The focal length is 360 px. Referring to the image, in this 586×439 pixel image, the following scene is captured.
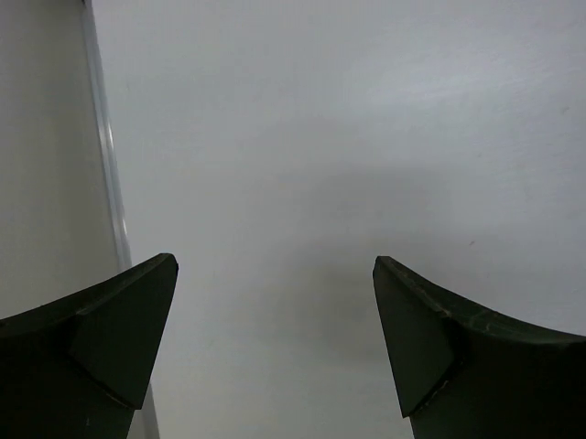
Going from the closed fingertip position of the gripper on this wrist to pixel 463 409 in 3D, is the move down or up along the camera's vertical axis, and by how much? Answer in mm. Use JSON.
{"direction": "down", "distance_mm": 22}

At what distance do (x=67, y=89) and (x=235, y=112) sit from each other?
0.716 feet

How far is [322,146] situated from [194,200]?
0.138m

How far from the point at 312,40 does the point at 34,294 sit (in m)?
0.360

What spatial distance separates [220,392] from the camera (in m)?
0.374

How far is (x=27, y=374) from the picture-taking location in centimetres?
6.7

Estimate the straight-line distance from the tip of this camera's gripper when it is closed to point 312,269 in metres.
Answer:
0.178

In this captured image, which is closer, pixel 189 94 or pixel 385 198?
pixel 385 198

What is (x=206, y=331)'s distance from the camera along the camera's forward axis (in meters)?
0.370

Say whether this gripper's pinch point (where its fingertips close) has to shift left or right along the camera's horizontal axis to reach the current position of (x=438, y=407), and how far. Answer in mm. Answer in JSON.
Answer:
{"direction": "right", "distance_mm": 42}

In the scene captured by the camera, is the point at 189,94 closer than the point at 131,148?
Yes

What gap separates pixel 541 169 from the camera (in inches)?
10.09

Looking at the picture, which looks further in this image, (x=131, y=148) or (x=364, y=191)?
(x=131, y=148)

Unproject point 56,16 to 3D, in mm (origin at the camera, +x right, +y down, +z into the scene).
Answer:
(-257, -231, 397)

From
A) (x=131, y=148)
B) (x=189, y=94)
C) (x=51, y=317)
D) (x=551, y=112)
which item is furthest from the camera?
(x=131, y=148)

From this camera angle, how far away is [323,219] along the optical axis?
1.031 feet

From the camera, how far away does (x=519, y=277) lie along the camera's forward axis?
0.880ft

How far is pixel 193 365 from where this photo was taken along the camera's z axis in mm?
381

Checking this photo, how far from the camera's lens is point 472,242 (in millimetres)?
276

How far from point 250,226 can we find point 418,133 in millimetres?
166

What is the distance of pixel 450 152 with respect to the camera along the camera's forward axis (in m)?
0.274

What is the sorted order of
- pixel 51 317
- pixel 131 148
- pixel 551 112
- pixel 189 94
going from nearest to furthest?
pixel 51 317
pixel 551 112
pixel 189 94
pixel 131 148

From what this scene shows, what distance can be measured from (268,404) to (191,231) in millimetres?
189

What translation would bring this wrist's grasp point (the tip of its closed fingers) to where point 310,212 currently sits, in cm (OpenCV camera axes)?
(2.7, -2.6, 16.8)

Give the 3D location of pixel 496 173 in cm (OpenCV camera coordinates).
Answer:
(15.7, -3.7, 26.6)

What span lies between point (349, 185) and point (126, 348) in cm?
23.1

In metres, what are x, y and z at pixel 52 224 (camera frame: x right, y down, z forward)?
(-0.249, 0.002, 0.380)
